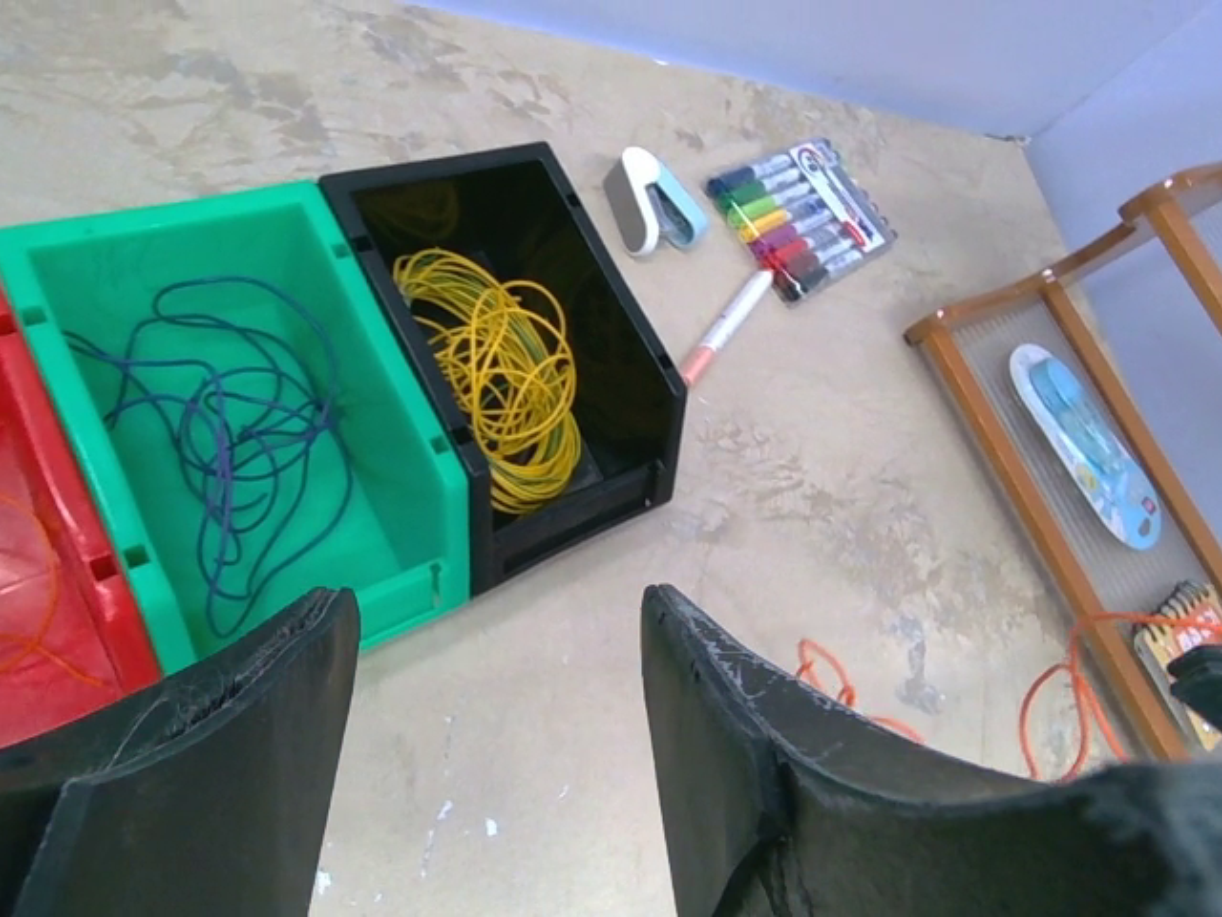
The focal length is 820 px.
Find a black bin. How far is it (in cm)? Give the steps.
Pixel: (484, 205)
Edge pixels: (454, 158), (595, 531)
Size in the image = √((595 - 454)² + (531 - 158)²) = 399 px
Physical size ≈ 18.1 cm
Distance = focal length × physical size / size in the image = 820 × 18.1 / 399 = 37.2 cm
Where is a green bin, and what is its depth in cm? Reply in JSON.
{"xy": [84, 268], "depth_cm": 29.6}
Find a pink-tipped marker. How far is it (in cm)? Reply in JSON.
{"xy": [743, 304], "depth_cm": 51.6}
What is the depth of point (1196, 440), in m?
0.647
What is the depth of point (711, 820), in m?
0.091
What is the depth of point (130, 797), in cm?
6.5
